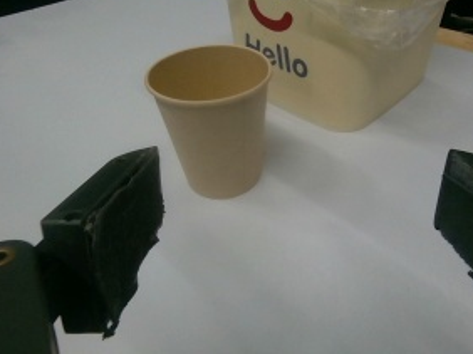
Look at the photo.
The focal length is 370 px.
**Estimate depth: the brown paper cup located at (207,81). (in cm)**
25 centimetres.

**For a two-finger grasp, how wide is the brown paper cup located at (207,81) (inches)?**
2 inches.

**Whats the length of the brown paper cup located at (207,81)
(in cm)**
10 centimetres.

